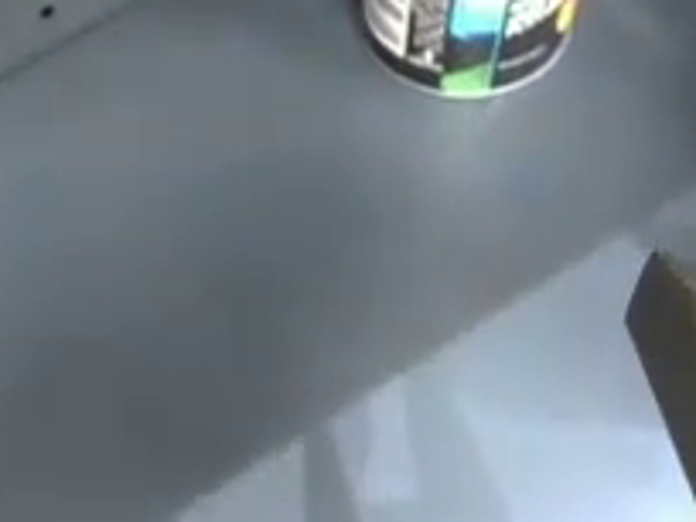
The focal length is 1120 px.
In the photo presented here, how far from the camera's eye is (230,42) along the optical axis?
0.37 m

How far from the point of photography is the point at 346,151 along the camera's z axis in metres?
0.35

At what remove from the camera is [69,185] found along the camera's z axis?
342mm

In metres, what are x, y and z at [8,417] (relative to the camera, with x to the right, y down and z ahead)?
(-0.095, 0.044, 0.303)

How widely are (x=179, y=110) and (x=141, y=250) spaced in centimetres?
5.1

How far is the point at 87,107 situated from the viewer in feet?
1.17

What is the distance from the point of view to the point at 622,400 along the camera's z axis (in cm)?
31.6

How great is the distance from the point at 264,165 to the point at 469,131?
62 millimetres

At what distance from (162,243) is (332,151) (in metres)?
0.06

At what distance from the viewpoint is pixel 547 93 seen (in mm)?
364

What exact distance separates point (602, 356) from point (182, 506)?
12.1 centimetres

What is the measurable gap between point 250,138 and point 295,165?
0.67 inches

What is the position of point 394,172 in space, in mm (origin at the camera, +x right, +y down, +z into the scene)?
(12, -26, 346)

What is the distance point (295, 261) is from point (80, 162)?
7.6cm

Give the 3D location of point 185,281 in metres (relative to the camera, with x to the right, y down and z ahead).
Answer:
(-0.048, 0.006, 0.327)

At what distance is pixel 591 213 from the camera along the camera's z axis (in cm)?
34.4

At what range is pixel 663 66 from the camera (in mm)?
371

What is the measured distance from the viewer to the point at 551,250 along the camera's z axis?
33.6 centimetres
